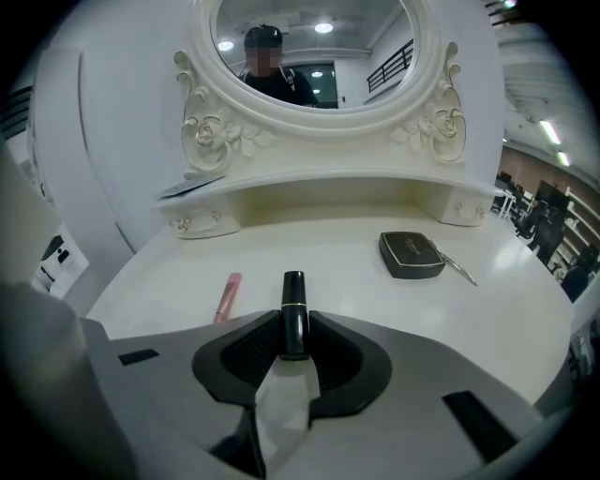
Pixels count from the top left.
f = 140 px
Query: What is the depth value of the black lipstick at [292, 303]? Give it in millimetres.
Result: 113
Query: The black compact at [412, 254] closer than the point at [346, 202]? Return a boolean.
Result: true
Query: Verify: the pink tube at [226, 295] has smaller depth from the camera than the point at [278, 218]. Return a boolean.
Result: true
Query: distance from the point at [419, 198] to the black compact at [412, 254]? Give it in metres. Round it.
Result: 0.22
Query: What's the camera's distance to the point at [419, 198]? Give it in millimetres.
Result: 255
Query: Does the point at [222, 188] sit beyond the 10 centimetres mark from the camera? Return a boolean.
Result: true
